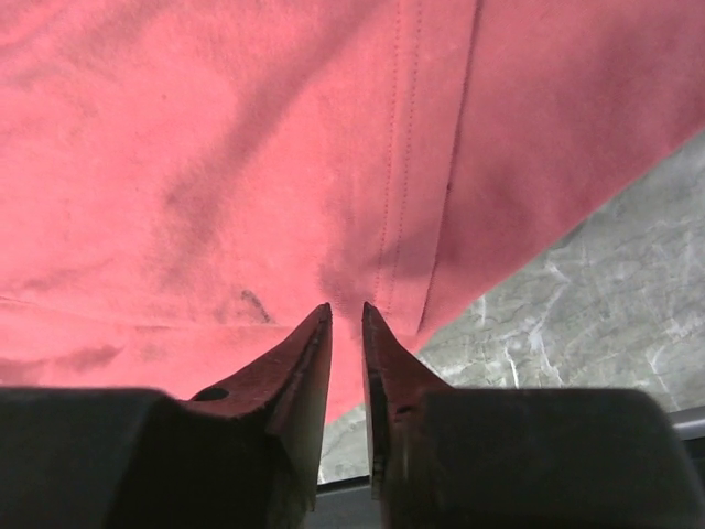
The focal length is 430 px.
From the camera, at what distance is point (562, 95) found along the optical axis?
12.7 cm

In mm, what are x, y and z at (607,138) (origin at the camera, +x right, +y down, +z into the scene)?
(75, -38, 131)

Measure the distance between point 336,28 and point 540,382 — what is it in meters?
0.16

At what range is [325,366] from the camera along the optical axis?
0.418ft

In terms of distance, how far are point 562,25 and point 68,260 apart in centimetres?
19.7

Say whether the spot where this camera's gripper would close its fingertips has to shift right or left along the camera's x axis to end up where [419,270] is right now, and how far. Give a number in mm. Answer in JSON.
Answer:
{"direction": "right", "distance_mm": 27}

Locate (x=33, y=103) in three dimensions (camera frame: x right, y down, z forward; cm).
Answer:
(-11.5, -5.6, 15.0)

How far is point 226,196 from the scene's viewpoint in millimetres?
158

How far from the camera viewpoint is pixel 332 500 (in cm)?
26.2

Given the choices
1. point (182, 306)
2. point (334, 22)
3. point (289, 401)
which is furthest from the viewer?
point (182, 306)

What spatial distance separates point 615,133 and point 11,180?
21.7 centimetres

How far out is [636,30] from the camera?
11.6cm

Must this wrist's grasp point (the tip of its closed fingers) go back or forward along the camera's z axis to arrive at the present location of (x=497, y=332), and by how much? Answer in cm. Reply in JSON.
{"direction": "forward", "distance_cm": 2.8}

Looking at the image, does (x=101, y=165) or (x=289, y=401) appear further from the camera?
(x=101, y=165)

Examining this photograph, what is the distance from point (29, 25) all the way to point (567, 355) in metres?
0.23

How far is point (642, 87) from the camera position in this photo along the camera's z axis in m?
0.12

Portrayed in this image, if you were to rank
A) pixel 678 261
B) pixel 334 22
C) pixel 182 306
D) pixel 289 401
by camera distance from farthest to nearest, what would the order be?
pixel 182 306 → pixel 678 261 → pixel 334 22 → pixel 289 401

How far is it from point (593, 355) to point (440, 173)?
102mm

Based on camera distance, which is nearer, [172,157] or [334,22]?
[334,22]

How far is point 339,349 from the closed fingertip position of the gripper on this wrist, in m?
0.04

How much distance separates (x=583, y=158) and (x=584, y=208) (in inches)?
0.70

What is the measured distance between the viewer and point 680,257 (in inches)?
5.84

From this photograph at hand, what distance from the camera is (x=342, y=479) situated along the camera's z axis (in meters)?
0.25

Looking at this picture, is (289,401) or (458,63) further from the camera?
(458,63)

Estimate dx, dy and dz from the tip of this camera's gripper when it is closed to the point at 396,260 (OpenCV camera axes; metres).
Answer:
(0.018, -0.019, 0.012)

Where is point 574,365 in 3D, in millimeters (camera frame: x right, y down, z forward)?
(89, 43, 180)

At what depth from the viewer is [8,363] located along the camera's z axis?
0.22 metres
